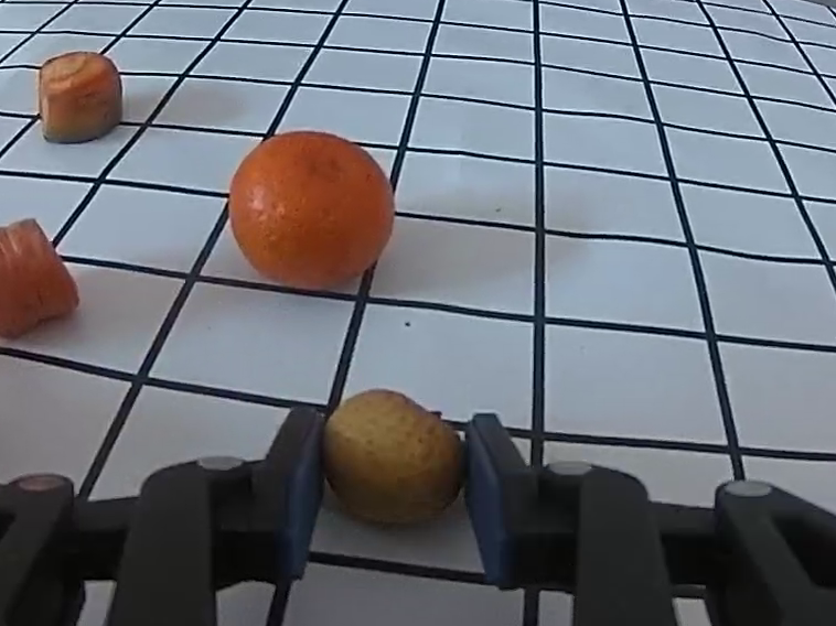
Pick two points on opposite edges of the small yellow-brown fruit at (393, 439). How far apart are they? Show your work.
Physical span ≈ 2.4 cm
Opposite edges: (393, 391), (393, 524)
Span in the image = 524 − 391 = 133 px
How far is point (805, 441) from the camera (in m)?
0.18
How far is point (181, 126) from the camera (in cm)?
29.4
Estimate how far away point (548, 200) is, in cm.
26.4
